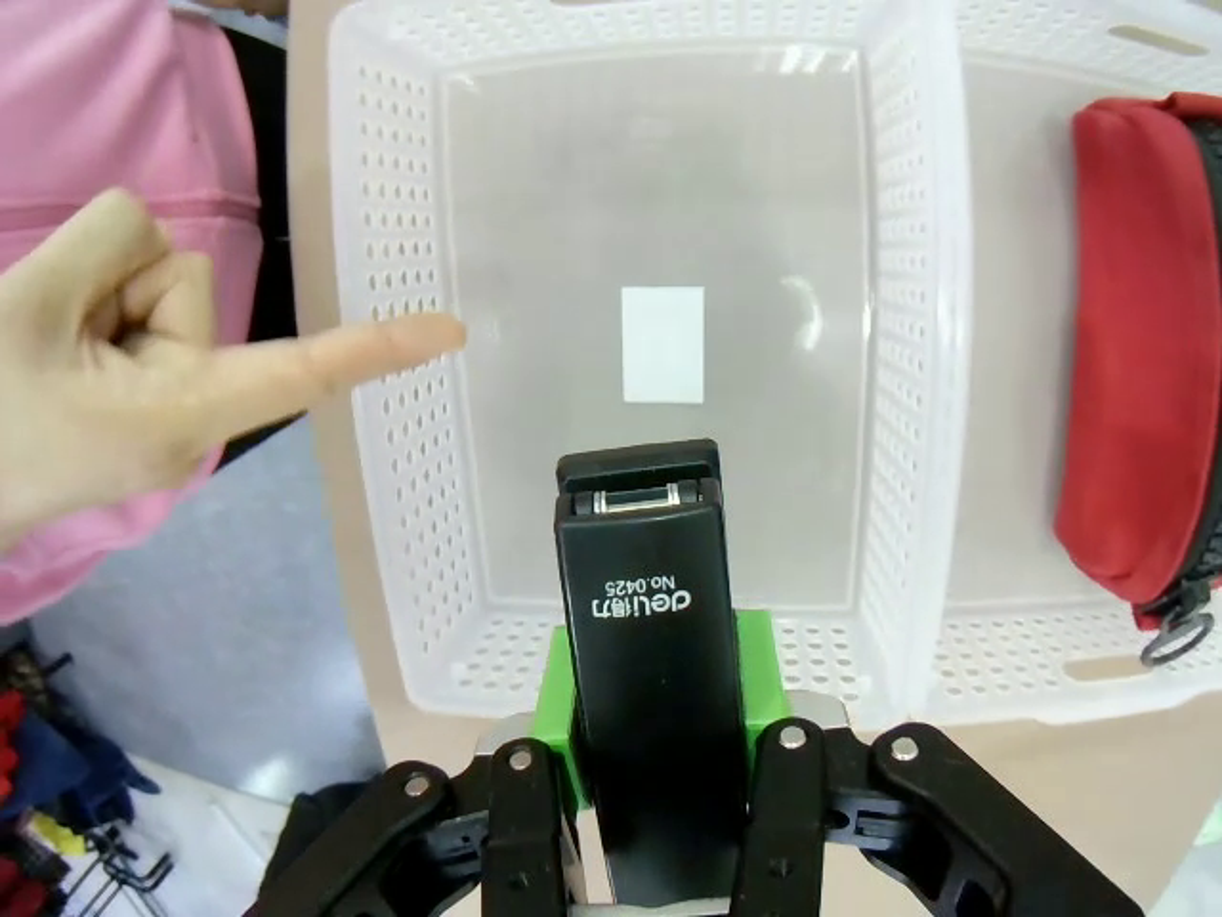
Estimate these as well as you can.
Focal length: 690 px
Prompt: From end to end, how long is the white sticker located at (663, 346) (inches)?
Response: 2.0 in

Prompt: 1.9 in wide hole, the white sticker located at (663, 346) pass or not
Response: yes

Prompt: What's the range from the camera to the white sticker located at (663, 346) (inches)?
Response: 11.7 in

